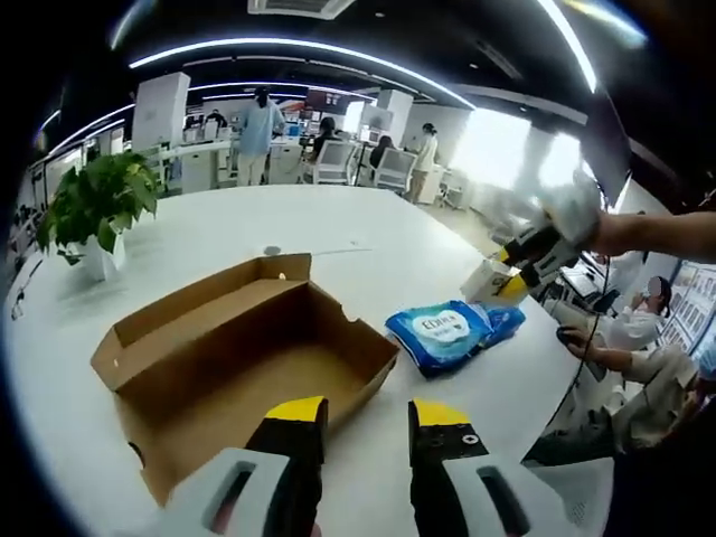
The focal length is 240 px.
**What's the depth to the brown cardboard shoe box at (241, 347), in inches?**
10.2 in

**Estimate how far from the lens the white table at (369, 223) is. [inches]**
29.2 in

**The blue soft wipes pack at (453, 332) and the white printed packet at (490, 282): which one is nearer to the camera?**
the white printed packet

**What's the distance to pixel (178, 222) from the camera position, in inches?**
20.8 in

